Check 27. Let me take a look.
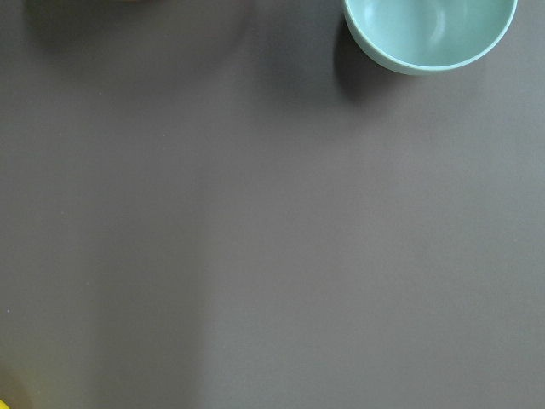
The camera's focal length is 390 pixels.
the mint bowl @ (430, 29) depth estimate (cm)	33.9
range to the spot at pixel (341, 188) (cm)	34.2
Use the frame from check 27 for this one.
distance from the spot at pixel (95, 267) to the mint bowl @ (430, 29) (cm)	35.3
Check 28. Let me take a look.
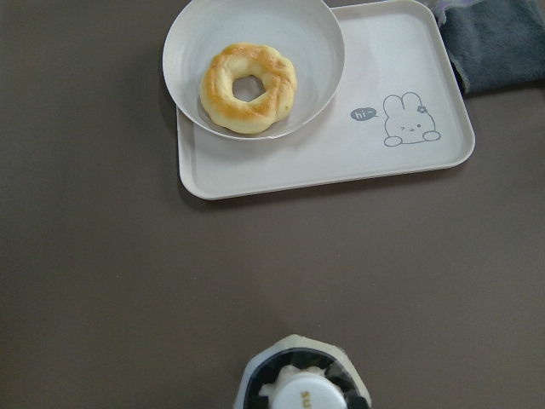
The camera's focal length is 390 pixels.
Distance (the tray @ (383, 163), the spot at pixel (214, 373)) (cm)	26.2
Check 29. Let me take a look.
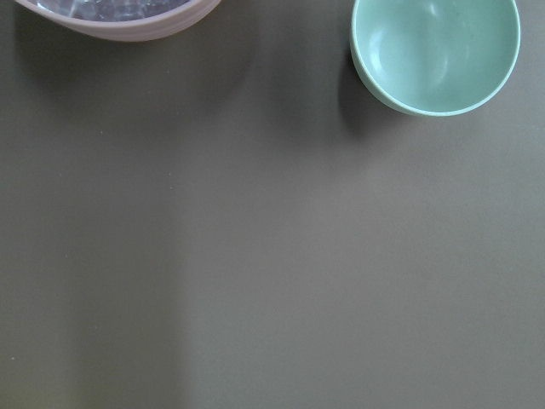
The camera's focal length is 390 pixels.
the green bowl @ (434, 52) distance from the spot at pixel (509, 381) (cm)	30.7
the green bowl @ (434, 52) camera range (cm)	34.7
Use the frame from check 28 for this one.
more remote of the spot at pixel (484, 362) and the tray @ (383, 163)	tray @ (383, 163)
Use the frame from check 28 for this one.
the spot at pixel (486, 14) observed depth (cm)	45.9
